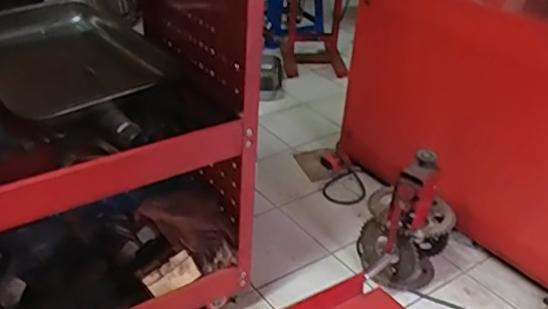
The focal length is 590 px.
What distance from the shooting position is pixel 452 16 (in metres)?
1.283

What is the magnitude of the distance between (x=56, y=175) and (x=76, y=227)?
0.327m

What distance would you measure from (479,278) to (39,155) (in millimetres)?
907

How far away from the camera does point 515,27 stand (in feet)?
3.934

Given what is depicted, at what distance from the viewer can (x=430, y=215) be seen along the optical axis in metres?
1.144

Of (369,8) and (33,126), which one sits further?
(369,8)

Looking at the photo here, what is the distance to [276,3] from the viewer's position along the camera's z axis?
2243 mm

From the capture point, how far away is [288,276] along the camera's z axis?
1203 millimetres

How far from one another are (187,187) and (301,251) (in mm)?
307

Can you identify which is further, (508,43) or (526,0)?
(526,0)

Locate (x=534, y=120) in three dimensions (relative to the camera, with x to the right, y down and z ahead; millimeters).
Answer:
(534, -69, 1200)

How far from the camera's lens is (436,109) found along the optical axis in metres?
1.352

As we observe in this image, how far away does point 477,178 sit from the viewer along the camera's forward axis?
1280 mm

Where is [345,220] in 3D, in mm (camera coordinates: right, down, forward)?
(169, 155, 1379)

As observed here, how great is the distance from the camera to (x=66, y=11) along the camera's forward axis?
1.156 meters

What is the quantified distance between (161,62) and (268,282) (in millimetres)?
510

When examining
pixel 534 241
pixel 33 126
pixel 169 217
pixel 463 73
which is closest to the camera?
pixel 33 126

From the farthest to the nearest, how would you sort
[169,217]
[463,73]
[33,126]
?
[463,73] > [169,217] > [33,126]

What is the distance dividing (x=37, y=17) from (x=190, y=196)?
0.453 m

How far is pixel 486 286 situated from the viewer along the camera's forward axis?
4.062 ft

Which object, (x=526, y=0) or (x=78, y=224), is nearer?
(x=78, y=224)

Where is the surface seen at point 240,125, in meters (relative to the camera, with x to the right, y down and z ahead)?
(-0.051, -0.044, 0.895)

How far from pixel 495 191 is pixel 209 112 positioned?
627 millimetres
